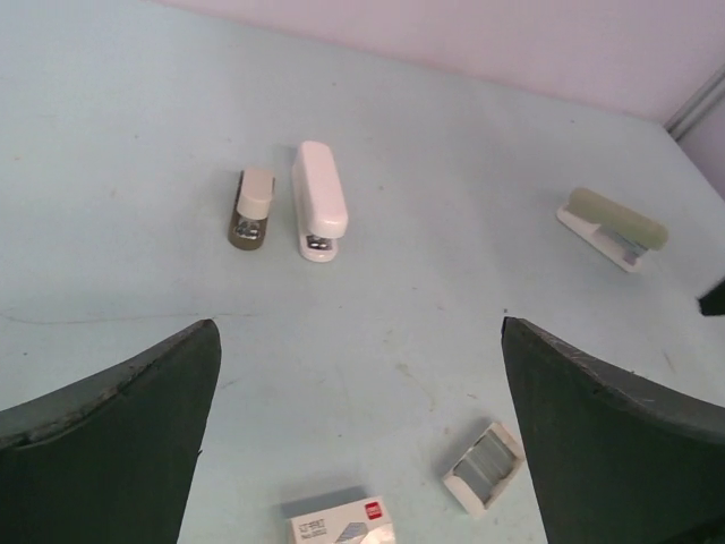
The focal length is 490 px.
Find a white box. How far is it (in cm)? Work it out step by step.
Pixel: (334, 521)
Edges: (290, 520), (391, 520)
Span in the image = 391 - 290 = 101 px
Actual span: about 5.5 cm
Distance = focal length * actual span / span in the image = 490 * 5.5 / 101 = 26.7 cm
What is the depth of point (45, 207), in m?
0.330
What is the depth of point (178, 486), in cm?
11.6
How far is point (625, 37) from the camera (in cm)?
66.8
